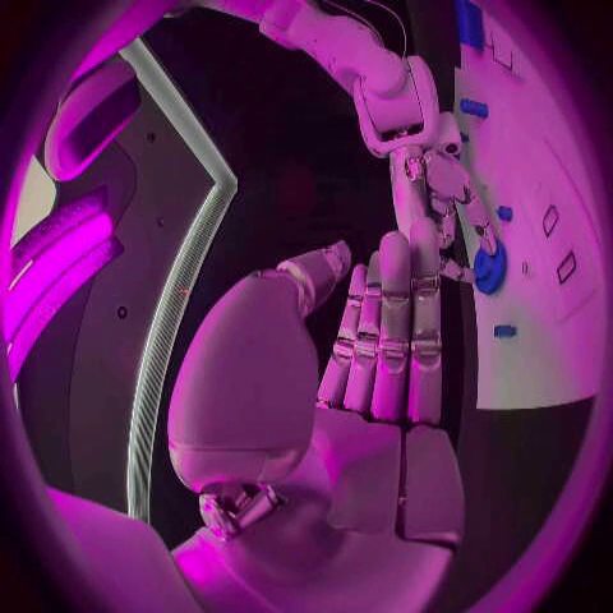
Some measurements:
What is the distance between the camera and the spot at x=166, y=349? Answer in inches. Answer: 38.3 in
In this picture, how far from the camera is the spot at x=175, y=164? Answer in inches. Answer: 39.3 in
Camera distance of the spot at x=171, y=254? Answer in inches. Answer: 41.9 in
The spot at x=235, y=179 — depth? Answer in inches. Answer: 64.0 in
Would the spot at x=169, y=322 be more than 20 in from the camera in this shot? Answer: yes
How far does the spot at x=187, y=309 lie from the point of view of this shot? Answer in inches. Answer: 46.3 in
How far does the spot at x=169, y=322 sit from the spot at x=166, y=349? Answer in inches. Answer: 6.2 in
